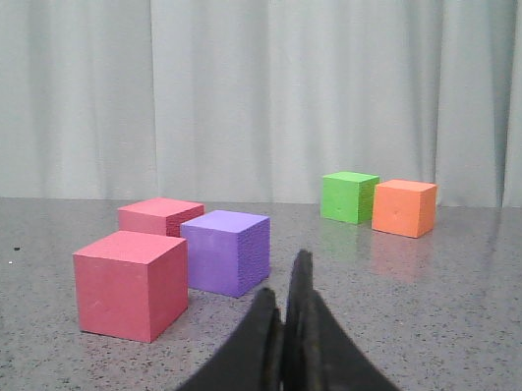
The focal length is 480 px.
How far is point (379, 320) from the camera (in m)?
0.386
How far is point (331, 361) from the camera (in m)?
0.083
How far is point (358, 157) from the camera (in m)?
0.766
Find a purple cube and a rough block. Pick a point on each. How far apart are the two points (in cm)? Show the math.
Purple cube: at (227, 241), depth ≈ 41.3 cm
Rough block: at (404, 208), depth ≈ 60.3 cm
Offset in the image plane ≈ 19.8 cm
Depth offset = 60.3 − 41.3 = 19.0 cm
Total distance = √(offset in the image plane² + depth offset²) = √(19.8² + 19.0²) = 27.4 cm
